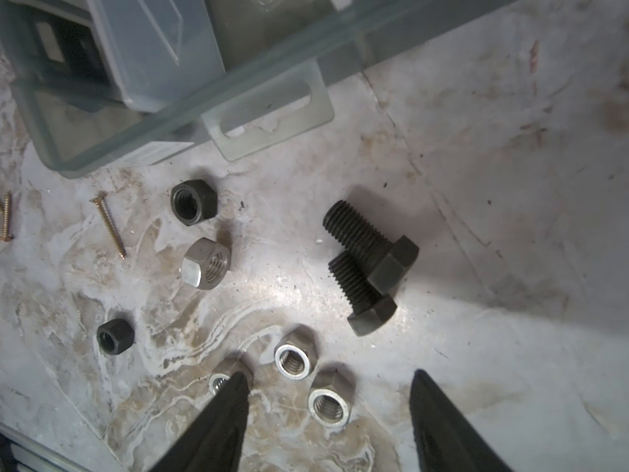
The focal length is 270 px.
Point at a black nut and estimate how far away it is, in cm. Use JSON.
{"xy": [192, 195], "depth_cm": 14.5}
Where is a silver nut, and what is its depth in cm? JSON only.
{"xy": [205, 264], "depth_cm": 13.3}
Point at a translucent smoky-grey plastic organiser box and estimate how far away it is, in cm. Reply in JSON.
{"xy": [87, 132], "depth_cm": 12.0}
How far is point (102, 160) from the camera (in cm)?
10.2
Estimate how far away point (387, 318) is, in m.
0.11
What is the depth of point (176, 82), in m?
0.09
